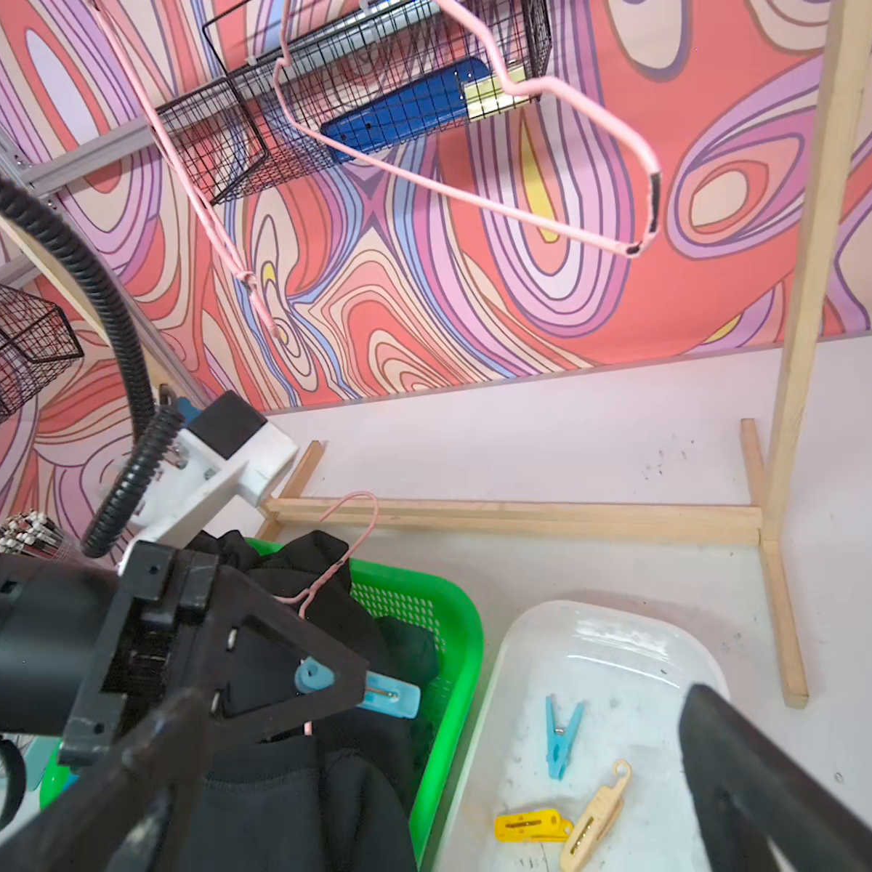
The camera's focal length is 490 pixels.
Operator: What's the distance to the white tray at (623,661) from the camera position (m)? No need to be exact.
Robot: 0.42 meters
Operator: please estimate depth for the light blue clothespin at (390,697)
(in m) No need to be exact.
Robot: 0.23 meters
Operator: In the camera on the hand, the yellow clothespin at (545,825) is how much up or down from the gripper center line (m)? No need to be exact.
Robot: Down by 0.31 meters
